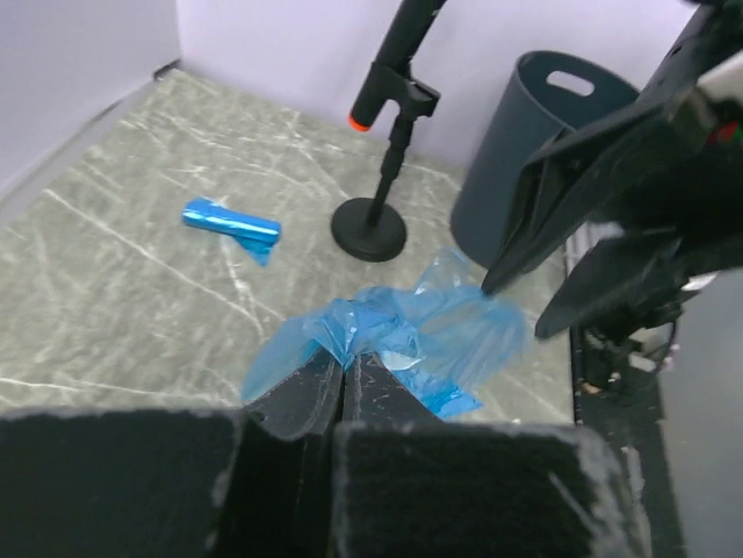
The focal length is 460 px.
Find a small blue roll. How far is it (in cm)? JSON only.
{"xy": [257, 233], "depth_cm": 57.7}
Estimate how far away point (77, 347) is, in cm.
45.8
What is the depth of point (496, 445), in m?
0.03
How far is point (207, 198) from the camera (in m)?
0.61
